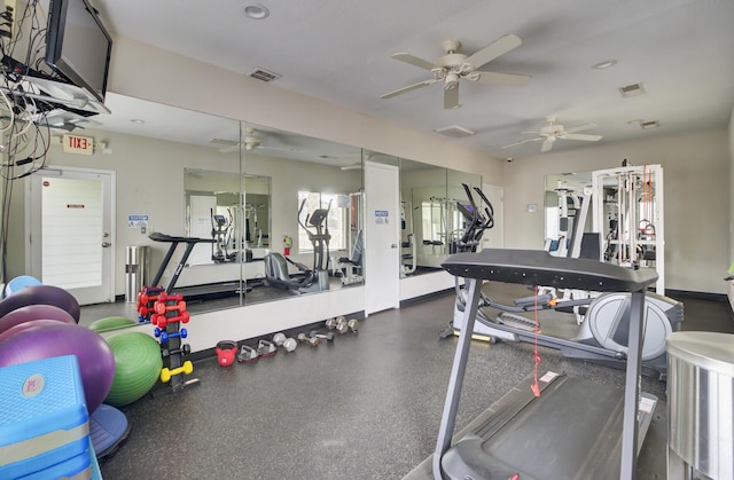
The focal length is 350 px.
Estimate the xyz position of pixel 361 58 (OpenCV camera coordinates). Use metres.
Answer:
(-0.05, -1.84, 3.52)

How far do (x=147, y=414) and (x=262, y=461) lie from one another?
3.56 feet

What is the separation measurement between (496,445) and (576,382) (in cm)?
127

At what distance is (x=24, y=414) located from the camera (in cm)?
124

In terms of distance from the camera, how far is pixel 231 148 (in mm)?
4004

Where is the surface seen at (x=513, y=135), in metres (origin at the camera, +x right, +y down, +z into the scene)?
(2.75, -1.96, 6.54)

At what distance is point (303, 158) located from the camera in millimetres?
5047

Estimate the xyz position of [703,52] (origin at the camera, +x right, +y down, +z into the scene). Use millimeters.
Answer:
(3288, -1837, 3395)

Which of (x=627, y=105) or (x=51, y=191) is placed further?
(x=627, y=105)

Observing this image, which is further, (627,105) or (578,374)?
(627,105)

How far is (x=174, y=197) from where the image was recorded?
12.6 feet

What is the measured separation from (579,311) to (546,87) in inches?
120

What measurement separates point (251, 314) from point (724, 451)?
3741 millimetres

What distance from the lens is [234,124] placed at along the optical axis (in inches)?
151

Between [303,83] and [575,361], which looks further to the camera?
[303,83]

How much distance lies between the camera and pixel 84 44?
2.36 meters

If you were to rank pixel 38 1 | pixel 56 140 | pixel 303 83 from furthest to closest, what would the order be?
pixel 303 83
pixel 56 140
pixel 38 1

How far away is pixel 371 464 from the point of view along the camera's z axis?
75.8 inches

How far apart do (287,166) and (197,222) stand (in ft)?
4.96

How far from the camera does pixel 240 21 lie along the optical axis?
2.87m

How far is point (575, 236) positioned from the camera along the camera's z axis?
16.6 ft

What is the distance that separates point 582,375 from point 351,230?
137 inches

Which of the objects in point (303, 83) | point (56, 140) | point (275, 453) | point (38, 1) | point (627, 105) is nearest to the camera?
point (275, 453)
